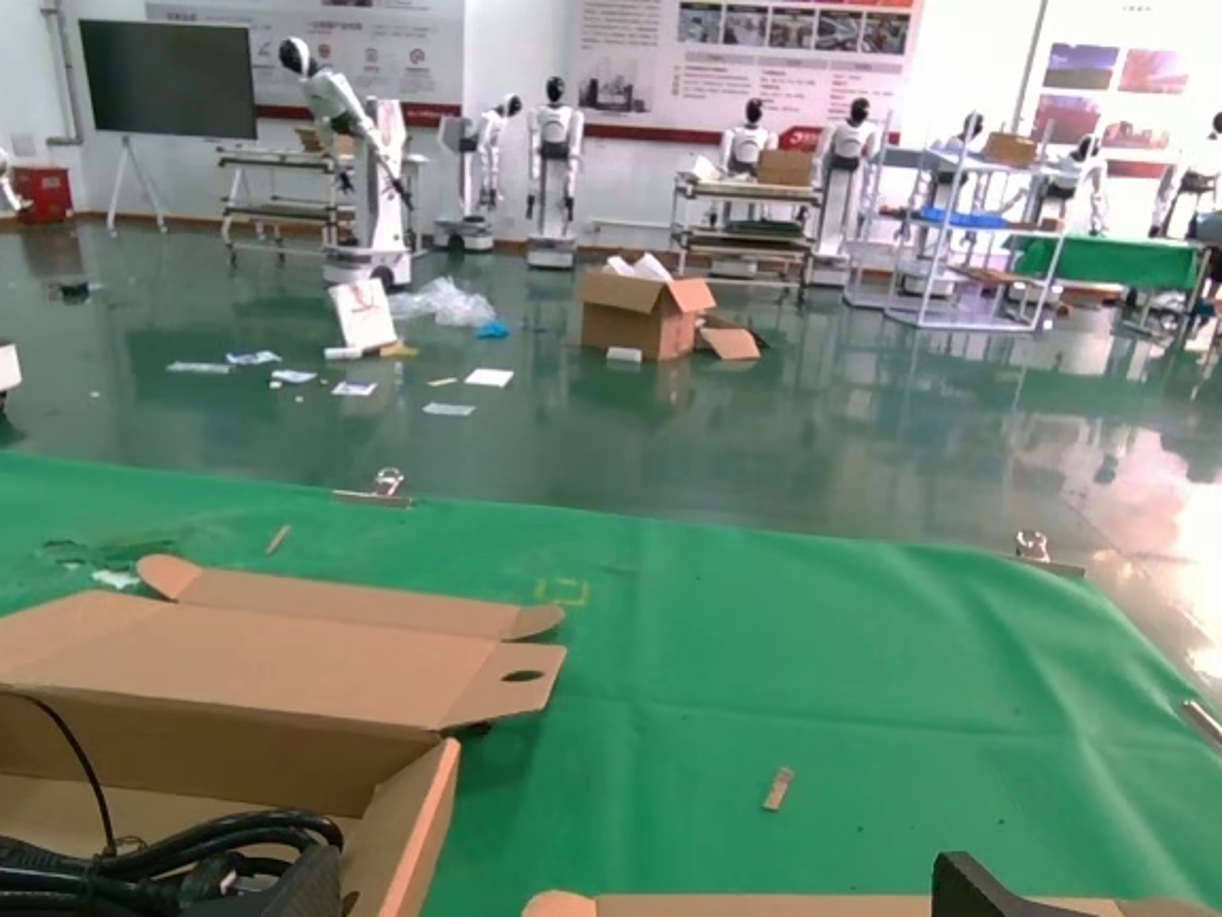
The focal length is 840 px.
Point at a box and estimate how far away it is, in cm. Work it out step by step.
Pixel: (648, 317)
Endpoints: (584, 311), (694, 321)
Size in the image = sqrt((694 - 584)^2 + (321 - 311)^2) = 110 px
True size ≈ 55.8 cm
Depth = focal length * true size / size in the image = 840 * 55.8 / 110 = 426.1 cm
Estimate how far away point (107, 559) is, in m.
0.62
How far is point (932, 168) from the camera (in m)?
4.95
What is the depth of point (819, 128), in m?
5.42
